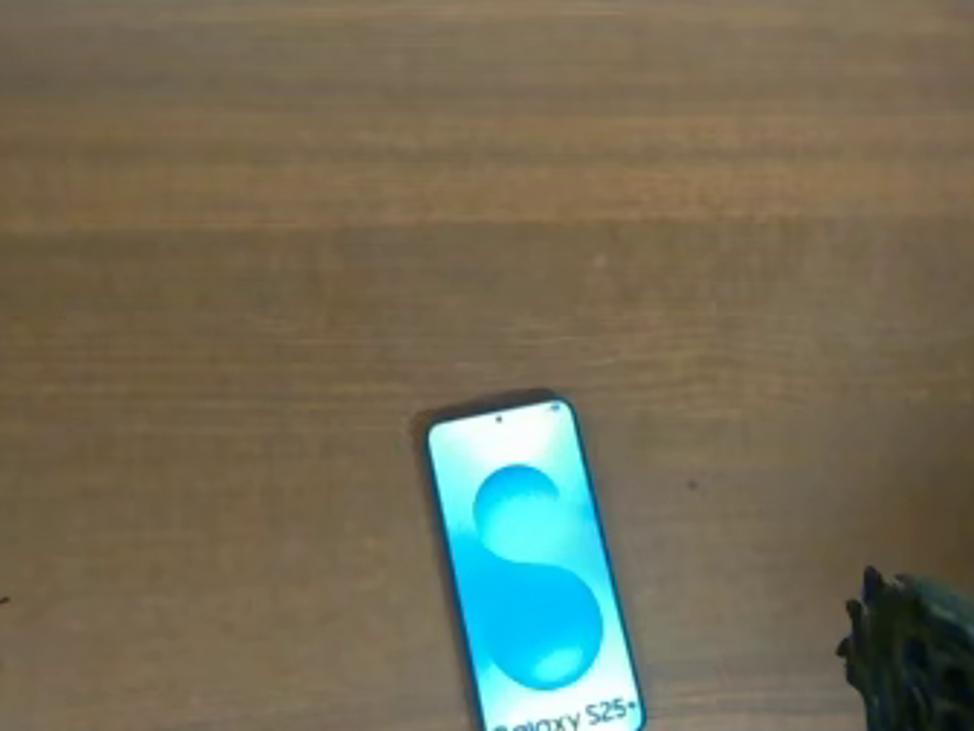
Measured from the fingertips, the phone at (511, 480) is 36.7cm away.
